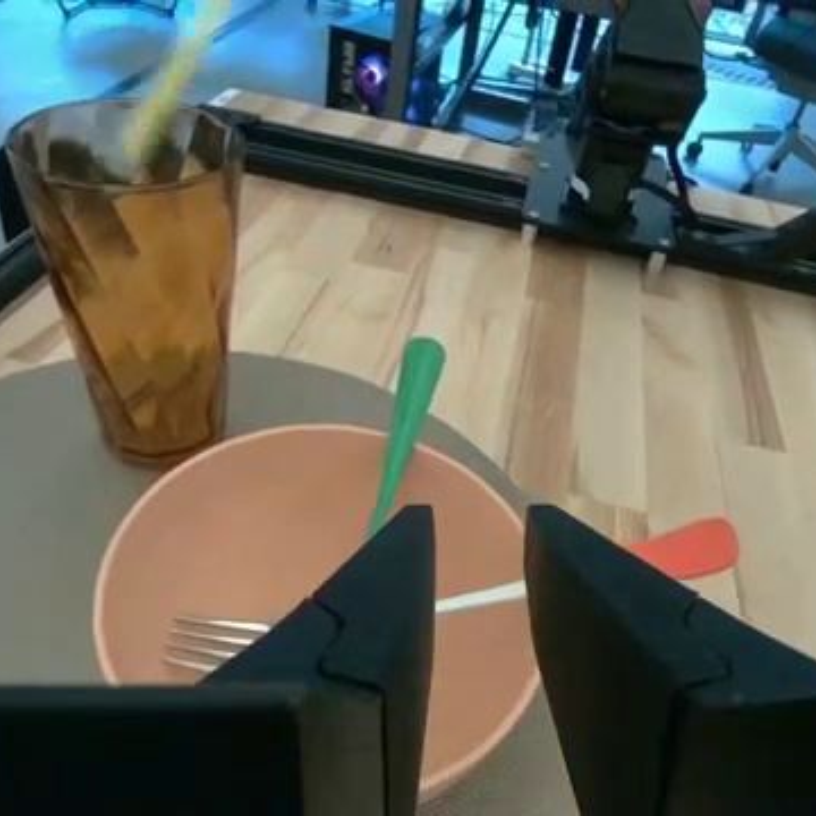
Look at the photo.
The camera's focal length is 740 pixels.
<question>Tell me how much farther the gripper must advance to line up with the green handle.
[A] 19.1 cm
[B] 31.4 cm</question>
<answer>A</answer>
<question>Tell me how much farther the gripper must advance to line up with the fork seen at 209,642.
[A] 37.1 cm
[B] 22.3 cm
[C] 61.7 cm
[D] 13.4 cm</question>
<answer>D</answer>
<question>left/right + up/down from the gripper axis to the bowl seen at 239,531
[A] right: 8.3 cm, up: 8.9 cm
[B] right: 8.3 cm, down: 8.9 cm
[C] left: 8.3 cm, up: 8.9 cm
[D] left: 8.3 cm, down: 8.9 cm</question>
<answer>D</answer>
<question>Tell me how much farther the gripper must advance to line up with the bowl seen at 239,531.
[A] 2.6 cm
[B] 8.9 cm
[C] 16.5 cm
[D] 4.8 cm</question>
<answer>C</answer>
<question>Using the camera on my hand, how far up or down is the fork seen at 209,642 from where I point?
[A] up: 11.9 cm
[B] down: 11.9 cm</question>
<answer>B</answer>
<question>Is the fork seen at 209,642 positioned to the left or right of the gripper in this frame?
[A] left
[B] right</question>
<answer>A</answer>
